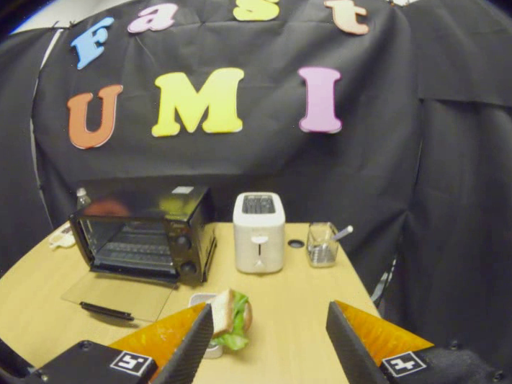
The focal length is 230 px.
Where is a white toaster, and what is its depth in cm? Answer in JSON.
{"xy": [258, 233], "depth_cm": 51.3}
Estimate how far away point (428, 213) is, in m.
0.739
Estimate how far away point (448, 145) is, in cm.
59.0
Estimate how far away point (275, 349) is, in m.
0.349
